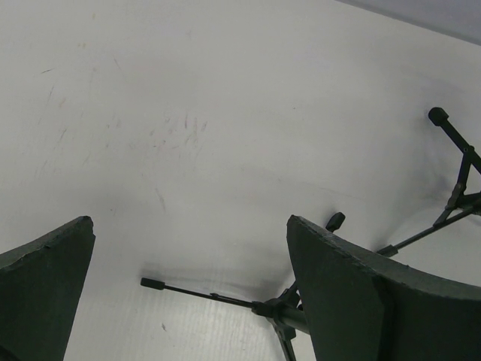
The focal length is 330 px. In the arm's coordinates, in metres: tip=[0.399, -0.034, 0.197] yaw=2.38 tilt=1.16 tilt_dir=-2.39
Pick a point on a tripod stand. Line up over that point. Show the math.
Tripod stand: at (475, 203)
Where the gripper would land: (169, 252)
Offset right in the image ≈ 0.294 m
Offset up in the image ≈ 0.047 m
Image right, in the arm's axes = (cos(yaw), sin(yaw)) = (cos(2.38), sin(2.38)) = (-0.724, 0.690)
Image up, in the arm's axes = (-sin(yaw), cos(yaw)) = (-0.690, -0.724)
Move = offset right * image right + offset up * image up = 0.294 * (-0.724, 0.690) + 0.047 * (-0.690, -0.724) = (-0.245, 0.169) m
New position = tip + move = (0.399, -0.034) + (-0.245, 0.169) = (0.154, 0.135) m
Distance to move = sqrt((-0.245)^2 + 0.169^2) = 0.298 m
Lined up before the move (within 0.02 m)? 0.298 >= 0.02, so no
